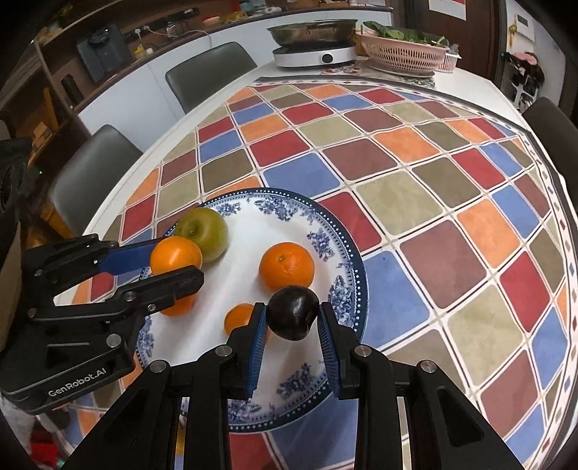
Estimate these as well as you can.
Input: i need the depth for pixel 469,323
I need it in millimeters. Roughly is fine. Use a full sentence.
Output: Relative to the camera, pixel 469,323 sits at a depth of 126 mm.
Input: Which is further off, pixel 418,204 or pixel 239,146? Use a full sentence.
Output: As for pixel 418,204 and pixel 239,146, the farther away is pixel 239,146.
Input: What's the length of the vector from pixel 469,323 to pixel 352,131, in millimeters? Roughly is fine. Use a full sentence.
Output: Pixel 469,323 and pixel 352,131 sit about 263 mm from each other.
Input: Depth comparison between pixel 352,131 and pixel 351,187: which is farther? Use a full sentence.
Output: Comparing how far pixel 352,131 and pixel 351,187 are from the camera, the farther is pixel 352,131.
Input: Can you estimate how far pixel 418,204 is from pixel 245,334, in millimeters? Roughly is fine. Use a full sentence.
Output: Pixel 245,334 and pixel 418,204 are 190 mm apart.
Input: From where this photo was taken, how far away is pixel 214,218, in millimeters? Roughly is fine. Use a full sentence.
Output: Measured from the camera, pixel 214,218 is 173 mm away.
